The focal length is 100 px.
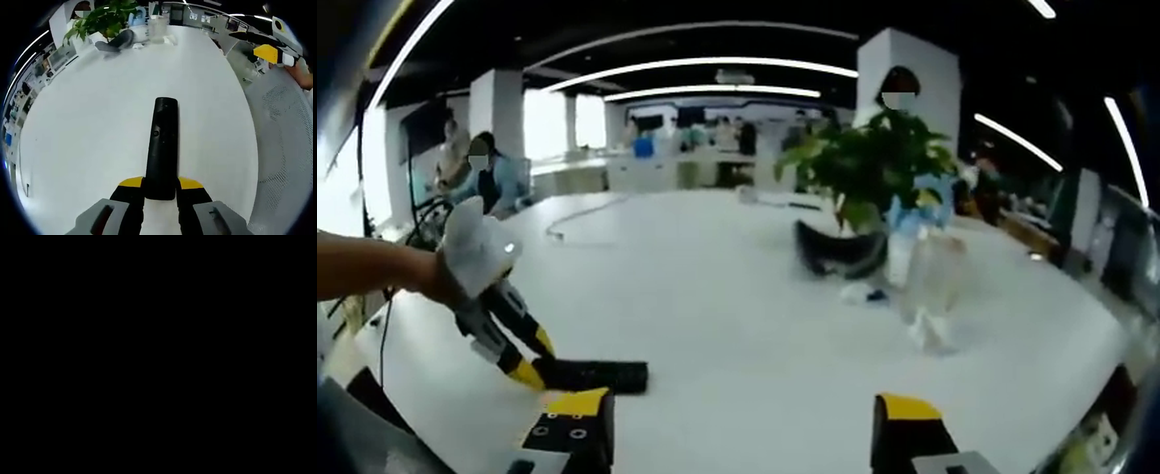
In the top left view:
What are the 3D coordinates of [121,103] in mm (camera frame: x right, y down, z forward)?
(-78, -43, 182)

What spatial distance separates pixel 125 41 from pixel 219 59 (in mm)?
395

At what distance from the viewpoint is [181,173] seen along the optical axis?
126 millimetres

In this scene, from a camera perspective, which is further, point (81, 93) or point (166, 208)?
point (81, 93)

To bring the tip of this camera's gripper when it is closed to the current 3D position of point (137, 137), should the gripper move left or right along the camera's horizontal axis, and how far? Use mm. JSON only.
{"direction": "left", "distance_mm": 33}

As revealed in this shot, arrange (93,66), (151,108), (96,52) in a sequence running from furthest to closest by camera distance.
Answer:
(96,52), (93,66), (151,108)

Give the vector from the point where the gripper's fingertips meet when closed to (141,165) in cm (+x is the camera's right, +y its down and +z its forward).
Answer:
(-2.5, 0.3, 0.7)

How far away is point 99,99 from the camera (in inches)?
7.46

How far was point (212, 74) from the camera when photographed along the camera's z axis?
22.9 centimetres

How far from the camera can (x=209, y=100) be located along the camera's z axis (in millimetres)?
184

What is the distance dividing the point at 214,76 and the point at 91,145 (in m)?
0.317

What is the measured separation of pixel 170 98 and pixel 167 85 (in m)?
0.071

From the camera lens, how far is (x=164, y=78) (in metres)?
0.215

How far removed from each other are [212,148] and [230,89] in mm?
170

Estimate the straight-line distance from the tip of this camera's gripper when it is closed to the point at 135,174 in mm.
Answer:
36

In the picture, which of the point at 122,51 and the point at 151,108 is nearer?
the point at 151,108

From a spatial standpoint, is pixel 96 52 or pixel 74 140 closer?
pixel 74 140

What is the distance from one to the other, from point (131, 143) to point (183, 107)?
10.5cm

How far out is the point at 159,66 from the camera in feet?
0.790

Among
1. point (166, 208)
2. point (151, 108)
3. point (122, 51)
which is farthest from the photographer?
point (122, 51)

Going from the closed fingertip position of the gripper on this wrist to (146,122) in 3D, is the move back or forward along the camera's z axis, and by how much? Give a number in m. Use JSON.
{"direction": "forward", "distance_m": 0.037}

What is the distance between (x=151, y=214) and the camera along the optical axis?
0.324ft

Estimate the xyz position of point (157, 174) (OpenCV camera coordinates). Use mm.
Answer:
(-5, 53, 104)

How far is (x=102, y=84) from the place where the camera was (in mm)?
214

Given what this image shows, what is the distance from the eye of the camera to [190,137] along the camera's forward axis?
0.150 metres

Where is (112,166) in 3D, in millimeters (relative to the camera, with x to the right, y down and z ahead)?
(-72, 59, 129)

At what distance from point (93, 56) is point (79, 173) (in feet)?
1.712
